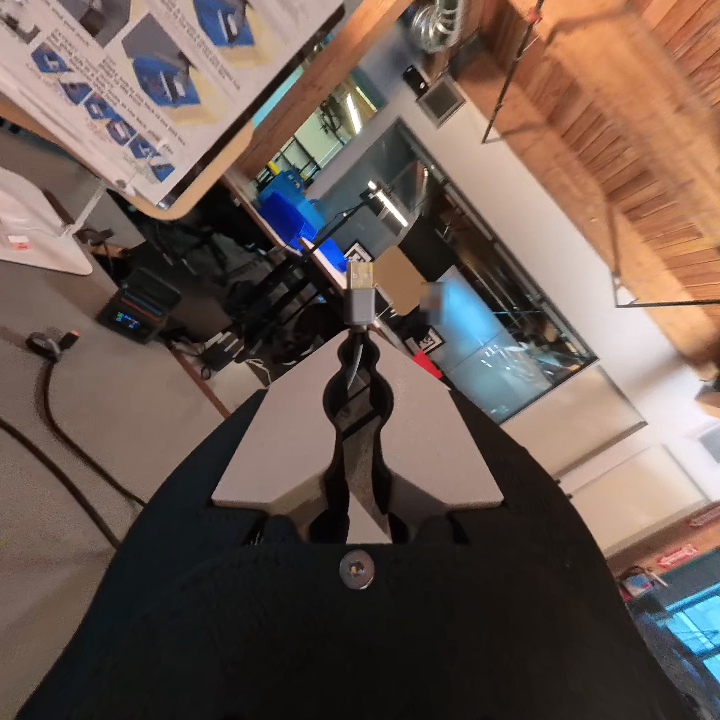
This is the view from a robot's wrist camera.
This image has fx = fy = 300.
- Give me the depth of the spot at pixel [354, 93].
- 367.3 centimetres
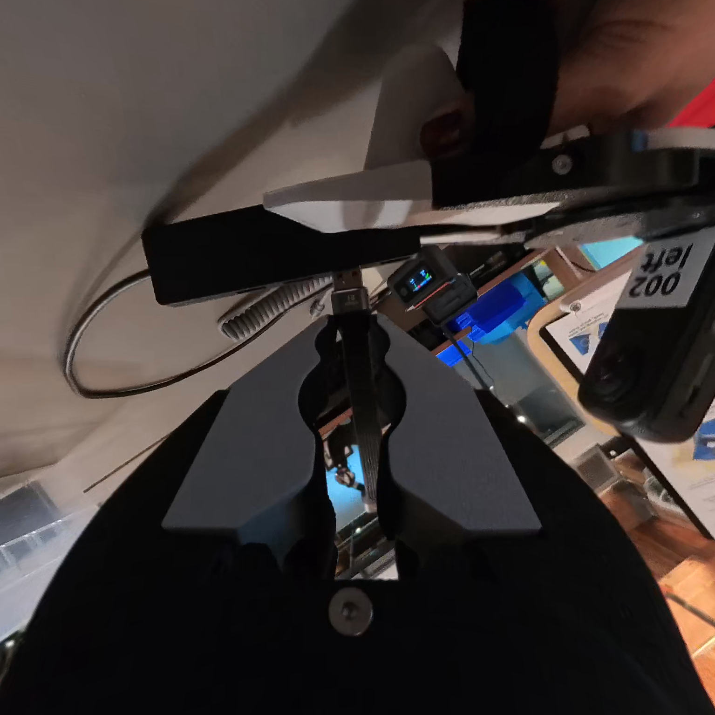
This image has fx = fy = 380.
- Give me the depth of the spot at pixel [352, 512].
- 396.1 centimetres
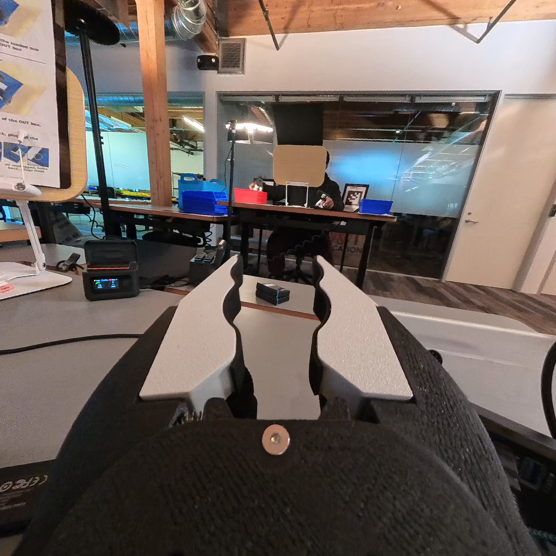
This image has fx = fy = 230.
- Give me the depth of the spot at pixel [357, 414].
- 6.6 centimetres
